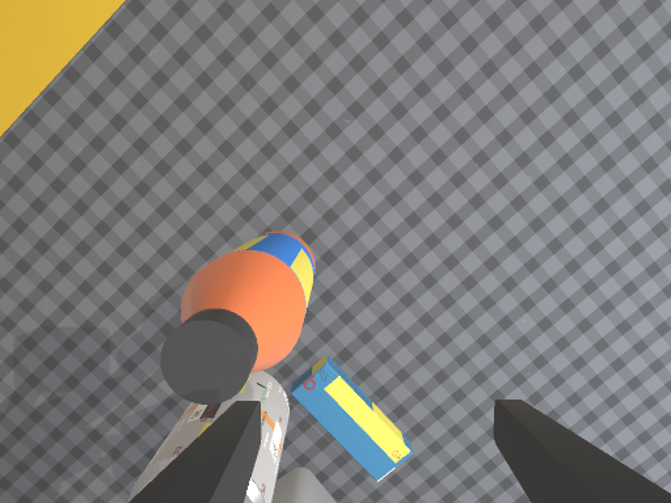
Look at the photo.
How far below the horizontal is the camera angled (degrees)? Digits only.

81

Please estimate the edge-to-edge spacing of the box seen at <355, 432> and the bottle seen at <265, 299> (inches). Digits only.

2.0

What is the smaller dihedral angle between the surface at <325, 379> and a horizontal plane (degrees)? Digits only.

0

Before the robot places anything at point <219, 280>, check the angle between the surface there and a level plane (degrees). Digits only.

65

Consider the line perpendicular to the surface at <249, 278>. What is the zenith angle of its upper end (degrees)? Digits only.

65

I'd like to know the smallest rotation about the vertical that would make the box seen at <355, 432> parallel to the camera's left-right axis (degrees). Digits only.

48

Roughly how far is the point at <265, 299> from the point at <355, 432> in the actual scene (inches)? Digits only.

7.3

